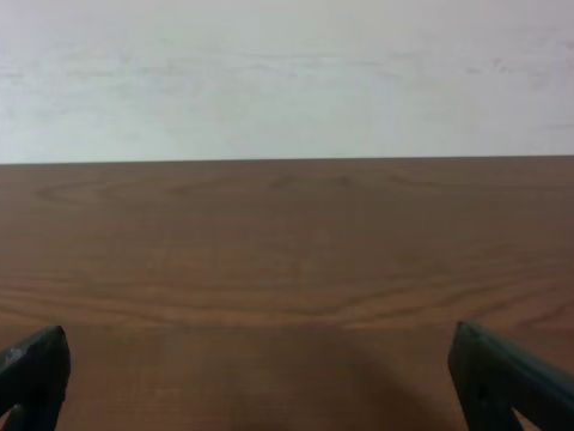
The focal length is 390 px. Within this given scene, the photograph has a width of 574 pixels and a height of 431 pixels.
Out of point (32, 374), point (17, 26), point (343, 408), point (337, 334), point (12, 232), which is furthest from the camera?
point (17, 26)

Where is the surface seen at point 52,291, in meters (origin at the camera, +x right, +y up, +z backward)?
(-0.221, -0.071, -0.346)

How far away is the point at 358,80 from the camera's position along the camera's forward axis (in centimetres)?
54.9

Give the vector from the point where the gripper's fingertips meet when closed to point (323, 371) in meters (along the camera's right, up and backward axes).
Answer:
(0.034, -0.079, -0.190)

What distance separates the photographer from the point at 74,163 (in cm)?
59.7

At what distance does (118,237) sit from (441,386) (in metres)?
0.34

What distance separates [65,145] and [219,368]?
1.573ft

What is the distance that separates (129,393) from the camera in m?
0.26

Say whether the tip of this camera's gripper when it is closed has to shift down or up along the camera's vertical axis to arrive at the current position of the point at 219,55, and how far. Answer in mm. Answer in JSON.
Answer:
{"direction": "up", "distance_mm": 253}

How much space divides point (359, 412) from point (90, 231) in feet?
1.13

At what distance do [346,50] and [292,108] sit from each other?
4.11 inches

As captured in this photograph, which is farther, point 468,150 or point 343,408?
point 468,150

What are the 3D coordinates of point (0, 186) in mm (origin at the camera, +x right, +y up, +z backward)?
(-418, 43, -530)

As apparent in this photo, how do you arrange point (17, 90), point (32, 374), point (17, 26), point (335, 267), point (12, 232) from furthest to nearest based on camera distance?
point (17, 90) → point (17, 26) → point (12, 232) → point (335, 267) → point (32, 374)

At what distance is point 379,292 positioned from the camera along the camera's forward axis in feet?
1.17

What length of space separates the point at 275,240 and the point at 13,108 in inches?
18.21

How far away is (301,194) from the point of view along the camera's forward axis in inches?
20.09

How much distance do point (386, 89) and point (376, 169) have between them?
0.371ft

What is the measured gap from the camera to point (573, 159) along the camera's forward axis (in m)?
0.61

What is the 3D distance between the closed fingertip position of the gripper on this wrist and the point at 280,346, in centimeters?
21.9

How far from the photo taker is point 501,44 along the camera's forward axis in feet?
1.76

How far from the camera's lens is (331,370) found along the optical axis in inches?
11.23

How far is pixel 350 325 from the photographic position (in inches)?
12.71

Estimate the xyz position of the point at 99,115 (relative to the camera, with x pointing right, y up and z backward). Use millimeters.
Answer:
(-282, 150, -560)

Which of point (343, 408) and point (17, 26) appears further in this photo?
point (17, 26)

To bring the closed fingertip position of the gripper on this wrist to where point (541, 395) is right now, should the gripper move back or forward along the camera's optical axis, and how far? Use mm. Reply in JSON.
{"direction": "back", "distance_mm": 25}

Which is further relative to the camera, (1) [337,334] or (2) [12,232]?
(2) [12,232]
